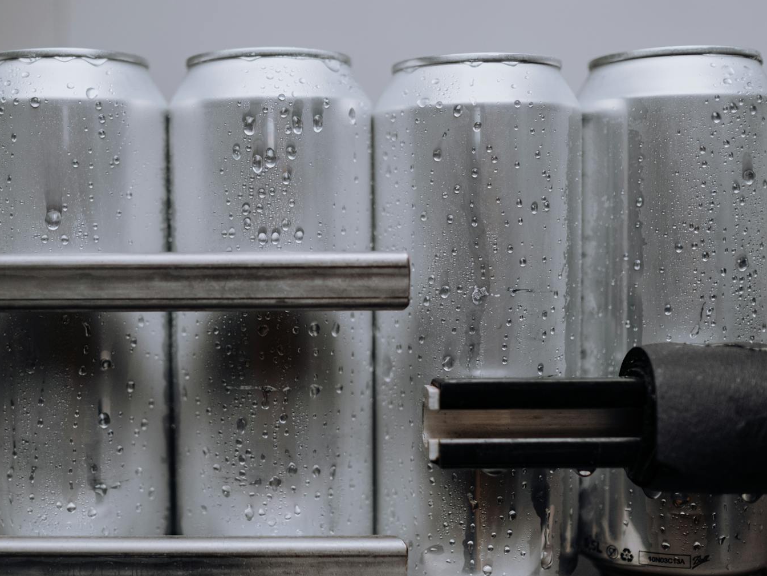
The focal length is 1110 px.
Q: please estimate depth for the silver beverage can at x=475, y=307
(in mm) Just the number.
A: 367
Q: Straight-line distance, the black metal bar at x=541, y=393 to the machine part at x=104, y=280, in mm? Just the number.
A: 137
